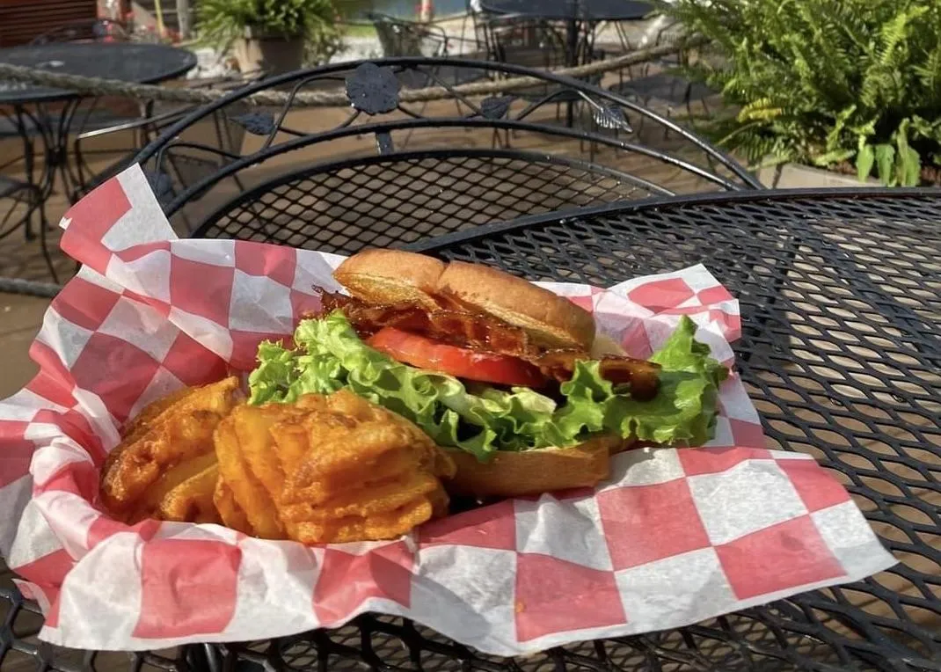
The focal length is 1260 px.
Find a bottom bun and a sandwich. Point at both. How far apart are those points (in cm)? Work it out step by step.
Bottom bun: pixel (534, 470), depth ≈ 49.5 cm
Sandwich: pixel (493, 374), depth ≈ 51.6 cm
Difference across the image ≈ 4.0 cm
Depth difference = 51.6 − 49.5 = 2.1 cm
Straight-line distance = √(difference across the image² + depth difference²) = √(4.0² + 2.1²) = 4.5 cm
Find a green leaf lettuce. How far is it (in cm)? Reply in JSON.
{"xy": [493, 405], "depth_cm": 50.8}
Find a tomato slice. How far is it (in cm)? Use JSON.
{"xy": [454, 359], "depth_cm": 51.8}
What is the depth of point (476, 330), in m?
0.531
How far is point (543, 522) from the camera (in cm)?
47.9
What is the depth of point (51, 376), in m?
0.552
